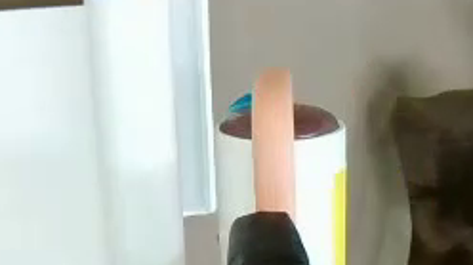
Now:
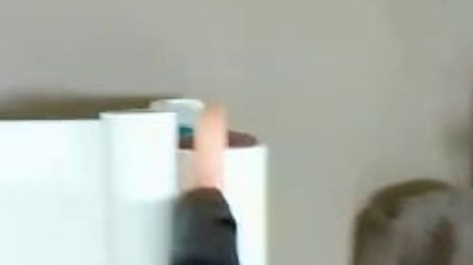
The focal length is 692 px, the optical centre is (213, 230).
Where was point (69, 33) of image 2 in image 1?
out of view
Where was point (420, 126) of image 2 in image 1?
[449, 19]
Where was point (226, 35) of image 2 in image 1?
out of view
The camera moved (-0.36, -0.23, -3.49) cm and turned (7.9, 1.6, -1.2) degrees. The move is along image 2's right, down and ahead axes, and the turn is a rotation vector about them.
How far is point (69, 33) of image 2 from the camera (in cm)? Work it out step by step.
In image 1: out of view, so can't triangulate
Depth ≈ 30.5 cm
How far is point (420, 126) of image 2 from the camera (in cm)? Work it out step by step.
In image 1: (449, 19)
Lens distortion: too large to triangulate
Depth ≈ 47.9 cm
